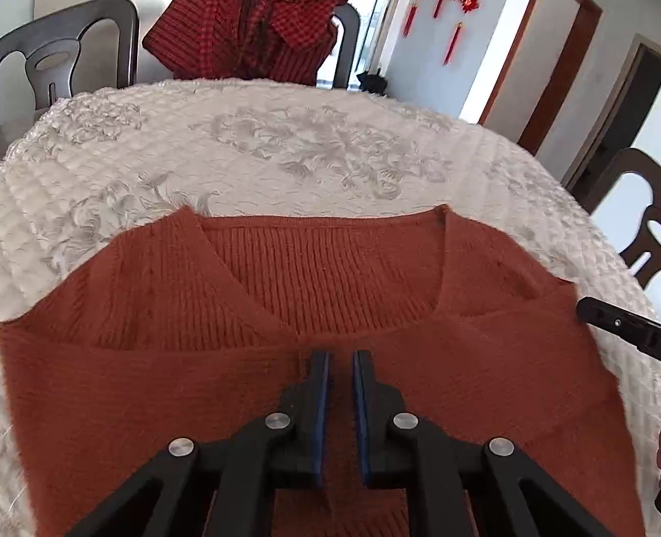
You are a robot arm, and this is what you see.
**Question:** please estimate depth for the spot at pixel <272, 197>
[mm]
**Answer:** The spot at pixel <272, 197> sits about 222 mm away.

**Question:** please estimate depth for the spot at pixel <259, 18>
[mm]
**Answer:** The spot at pixel <259, 18> sits about 486 mm away.

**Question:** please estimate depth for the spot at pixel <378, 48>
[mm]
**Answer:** The spot at pixel <378, 48> sits about 2801 mm away.

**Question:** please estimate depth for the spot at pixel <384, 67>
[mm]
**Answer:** The spot at pixel <384, 67> sits about 2959 mm away.

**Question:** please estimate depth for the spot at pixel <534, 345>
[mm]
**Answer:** The spot at pixel <534, 345> sits about 162 mm away.

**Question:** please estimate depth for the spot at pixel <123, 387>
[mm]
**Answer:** The spot at pixel <123, 387> sits about 100 mm away.

